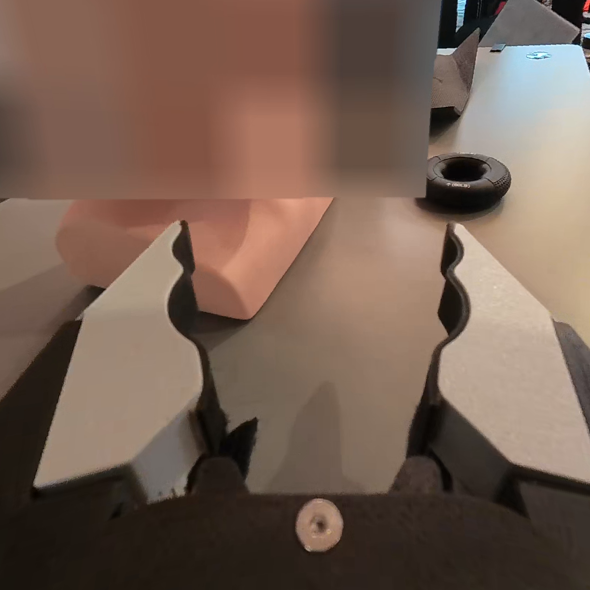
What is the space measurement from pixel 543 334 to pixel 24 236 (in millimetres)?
421

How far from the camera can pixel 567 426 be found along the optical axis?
6.6 cm

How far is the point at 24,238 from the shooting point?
1.205ft

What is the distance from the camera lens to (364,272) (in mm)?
263

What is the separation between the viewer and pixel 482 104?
17.85 inches

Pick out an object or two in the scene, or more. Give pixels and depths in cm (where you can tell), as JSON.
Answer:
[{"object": "grey table", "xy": [537, 249], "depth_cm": 25.2}, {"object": "black rubber ring", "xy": [467, 181]}]

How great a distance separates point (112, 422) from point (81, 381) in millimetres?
13

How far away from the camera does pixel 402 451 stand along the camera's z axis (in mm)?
174

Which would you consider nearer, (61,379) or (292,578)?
(292,578)

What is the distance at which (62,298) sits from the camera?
0.963ft

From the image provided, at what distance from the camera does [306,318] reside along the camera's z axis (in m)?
0.24

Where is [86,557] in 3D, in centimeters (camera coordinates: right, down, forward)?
(-2.5, 3.2, 5.3)

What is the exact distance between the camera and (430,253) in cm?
26.6

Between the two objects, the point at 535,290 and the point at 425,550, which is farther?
the point at 535,290

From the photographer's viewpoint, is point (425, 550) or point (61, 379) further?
point (61, 379)

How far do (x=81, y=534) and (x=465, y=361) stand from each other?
0.07 m

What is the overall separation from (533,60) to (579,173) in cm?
39.3

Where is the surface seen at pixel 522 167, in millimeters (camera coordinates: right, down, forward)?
(209, -118, 330)
